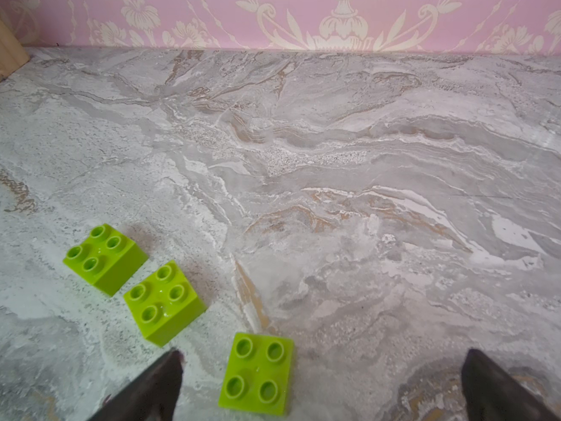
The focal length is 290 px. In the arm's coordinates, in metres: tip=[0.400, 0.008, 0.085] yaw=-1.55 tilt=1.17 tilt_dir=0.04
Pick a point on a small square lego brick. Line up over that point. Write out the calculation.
Small square lego brick: at (258, 369)
Going straight down, the gripper lands at: (321, 404)
Gap right in the image ~ -0.031 m
Gap up in the image ~ 0.010 m
Image right, in the arm's axes = (cos(yaw), sin(yaw)) = (cos(-1.55), sin(-1.55)) = (0.021, -1.000)
Image up, in the arm's axes = (-sin(yaw), cos(yaw)) = (1.000, 0.021)
Move = gap right * image right + gap up * image up = -0.031 * (0.021, -1.000) + 0.010 * (1.000, 0.021) = (0.009, 0.031) m
Goal = tip + move = (0.400, 0.008) + (0.009, 0.031) = (0.409, 0.039) m
Distance to move = sqrt(0.009**2 + 0.031**2) = 0.032 m
Lined up before the move (within 0.02 m)? 0.032 >= 0.02, so no
